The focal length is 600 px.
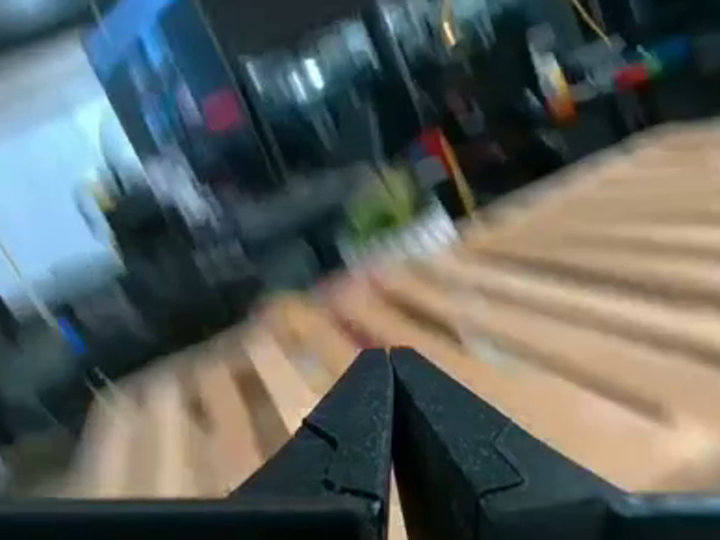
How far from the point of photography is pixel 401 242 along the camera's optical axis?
2.183ft

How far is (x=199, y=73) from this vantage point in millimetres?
1732

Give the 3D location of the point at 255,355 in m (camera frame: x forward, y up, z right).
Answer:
(0.317, -0.045, -0.056)

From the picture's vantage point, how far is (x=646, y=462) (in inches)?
5.23

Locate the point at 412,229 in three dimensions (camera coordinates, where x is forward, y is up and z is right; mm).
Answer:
(669, 45, 58)

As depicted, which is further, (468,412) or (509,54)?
(509,54)

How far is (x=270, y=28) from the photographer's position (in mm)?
2599

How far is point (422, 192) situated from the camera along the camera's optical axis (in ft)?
2.235

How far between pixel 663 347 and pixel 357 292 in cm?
18.6

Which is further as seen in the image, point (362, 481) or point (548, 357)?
point (548, 357)

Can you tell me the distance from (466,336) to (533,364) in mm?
42

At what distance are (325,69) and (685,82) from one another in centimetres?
175.6

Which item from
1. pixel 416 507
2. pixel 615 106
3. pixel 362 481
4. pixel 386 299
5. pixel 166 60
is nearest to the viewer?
pixel 362 481

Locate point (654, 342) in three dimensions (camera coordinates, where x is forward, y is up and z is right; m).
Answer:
(0.179, -0.021, 0.086)

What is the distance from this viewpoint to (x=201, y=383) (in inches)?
12.42

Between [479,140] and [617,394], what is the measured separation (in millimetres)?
2922

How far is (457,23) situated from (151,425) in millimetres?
2906

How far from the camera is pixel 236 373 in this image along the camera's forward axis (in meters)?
0.303

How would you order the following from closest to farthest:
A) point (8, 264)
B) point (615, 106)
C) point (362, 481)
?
point (362, 481) → point (8, 264) → point (615, 106)

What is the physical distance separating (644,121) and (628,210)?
118.10 inches

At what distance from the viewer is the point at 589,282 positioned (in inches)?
9.18

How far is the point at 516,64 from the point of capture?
9.513 feet

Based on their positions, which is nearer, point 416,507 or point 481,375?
point 416,507
